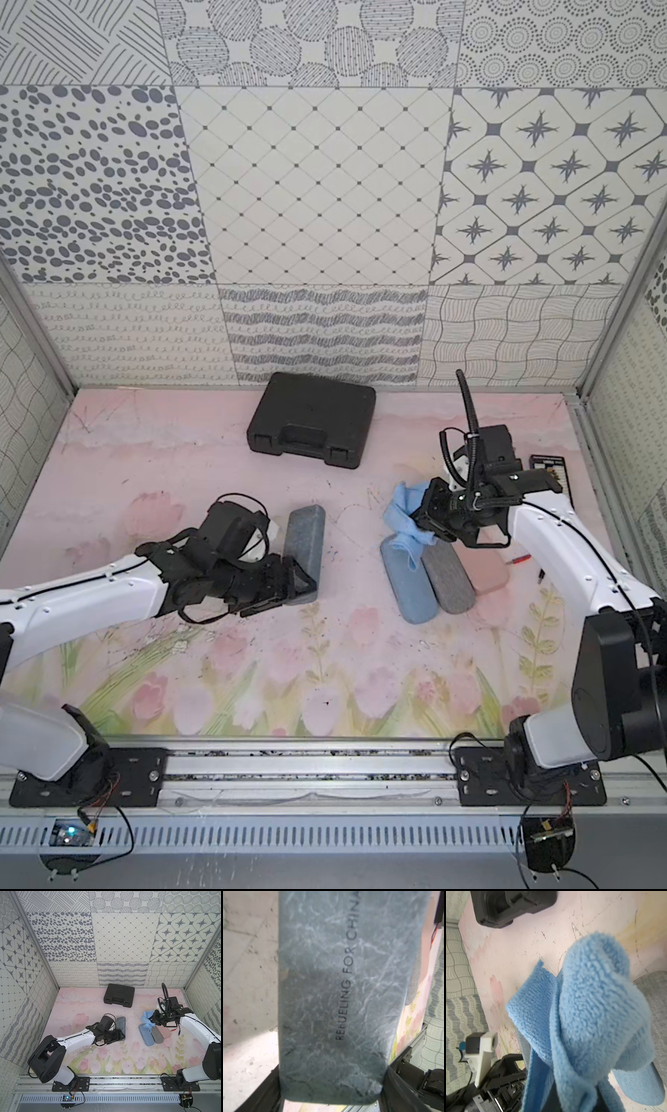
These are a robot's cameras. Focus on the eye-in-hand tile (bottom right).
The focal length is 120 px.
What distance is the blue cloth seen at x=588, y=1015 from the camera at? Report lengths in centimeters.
about 5.6 centimeters

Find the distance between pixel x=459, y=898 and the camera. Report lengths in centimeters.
about 54.4 centimeters

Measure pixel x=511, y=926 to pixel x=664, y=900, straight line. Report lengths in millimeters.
about 339 millimeters

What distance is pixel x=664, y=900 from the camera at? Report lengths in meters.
about 0.123 meters

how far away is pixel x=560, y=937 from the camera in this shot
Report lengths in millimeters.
about 240 millimeters

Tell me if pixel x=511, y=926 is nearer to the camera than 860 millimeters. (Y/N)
Y

